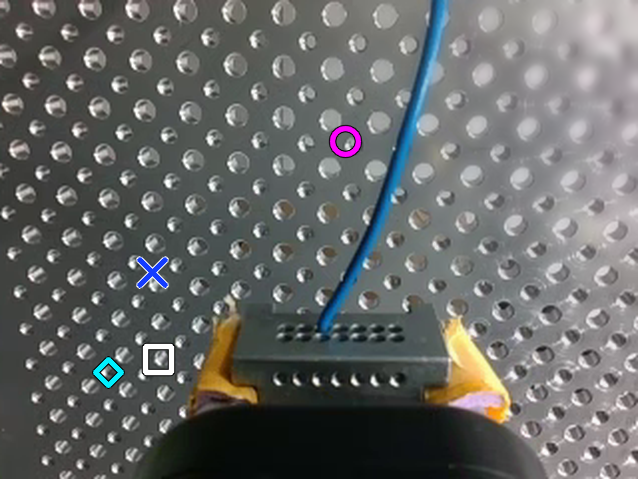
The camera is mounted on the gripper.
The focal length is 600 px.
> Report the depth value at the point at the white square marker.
~30.0 centimeters
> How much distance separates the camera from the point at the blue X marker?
~28.4 centimeters
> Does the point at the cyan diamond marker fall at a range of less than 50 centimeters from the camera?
yes
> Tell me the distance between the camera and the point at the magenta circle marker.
~25.2 centimeters
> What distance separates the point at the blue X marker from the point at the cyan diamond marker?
~6.4 centimeters
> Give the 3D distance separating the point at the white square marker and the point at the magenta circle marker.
~14.5 centimeters
